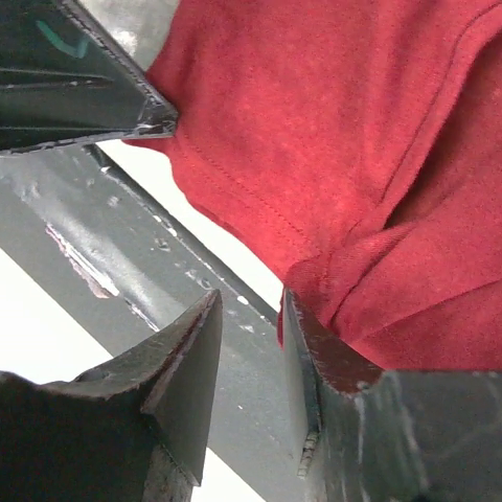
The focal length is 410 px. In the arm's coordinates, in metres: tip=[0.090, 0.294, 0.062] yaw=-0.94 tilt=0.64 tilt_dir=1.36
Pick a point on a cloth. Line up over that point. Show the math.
Cloth: pixel (390, 146)
Going straight down, the gripper lands at: (291, 261)
Offset right in the picture ≈ 0.036 m
Offset up in the picture ≈ 0.051 m
Picture right, in the arm's axes = (cos(yaw), sin(yaw)) = (cos(-0.94), sin(-0.94)) = (0.590, -0.808)
Picture up, in the arm's axes = (-sin(yaw), cos(yaw)) = (0.808, 0.590)
Move = offset right * picture right + offset up * picture up = 0.036 * (0.590, -0.808) + 0.051 * (0.808, 0.590) = (0.062, 0.001) m
New position = tip + move = (0.090, 0.294) + (0.062, 0.001) = (0.152, 0.295) m
Distance to move = sqrt(0.062^2 + 0.001^2) = 0.062 m
Lined up before the move (within 0.02 m)? 0.062 >= 0.02, so no
